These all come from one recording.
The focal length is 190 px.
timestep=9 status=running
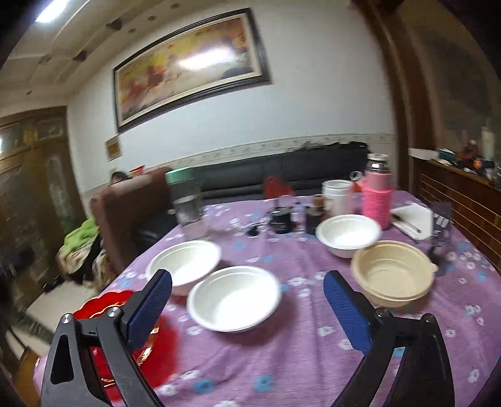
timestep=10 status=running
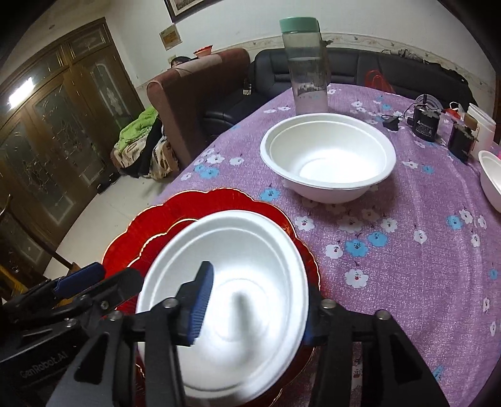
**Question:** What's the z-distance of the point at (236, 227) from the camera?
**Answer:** Around 0.130m.

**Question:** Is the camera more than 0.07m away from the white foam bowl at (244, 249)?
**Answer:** Yes.

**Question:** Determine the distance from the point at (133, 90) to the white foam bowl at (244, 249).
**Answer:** Around 3.422m.

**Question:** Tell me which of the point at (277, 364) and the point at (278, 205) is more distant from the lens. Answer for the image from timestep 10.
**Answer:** The point at (278, 205).

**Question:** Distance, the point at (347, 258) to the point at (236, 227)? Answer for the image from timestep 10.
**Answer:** Around 0.104m.

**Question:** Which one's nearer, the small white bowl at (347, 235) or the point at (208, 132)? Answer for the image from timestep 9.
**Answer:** The small white bowl at (347, 235).

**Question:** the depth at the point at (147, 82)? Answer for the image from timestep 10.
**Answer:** Around 2.083m.

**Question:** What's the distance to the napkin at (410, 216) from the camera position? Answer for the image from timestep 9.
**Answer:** Around 0.391m.

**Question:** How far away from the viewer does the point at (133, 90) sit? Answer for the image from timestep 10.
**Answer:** Around 2.191m.

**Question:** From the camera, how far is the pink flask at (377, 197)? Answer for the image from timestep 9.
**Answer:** Around 0.370m.

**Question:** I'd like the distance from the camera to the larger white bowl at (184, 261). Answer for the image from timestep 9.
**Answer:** Around 0.397m.

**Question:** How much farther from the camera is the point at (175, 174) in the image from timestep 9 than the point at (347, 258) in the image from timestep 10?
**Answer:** 0.290m.

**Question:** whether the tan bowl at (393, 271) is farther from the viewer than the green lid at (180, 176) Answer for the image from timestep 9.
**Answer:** No.

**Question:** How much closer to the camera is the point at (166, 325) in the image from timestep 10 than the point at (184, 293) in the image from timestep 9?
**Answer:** 0.233m.

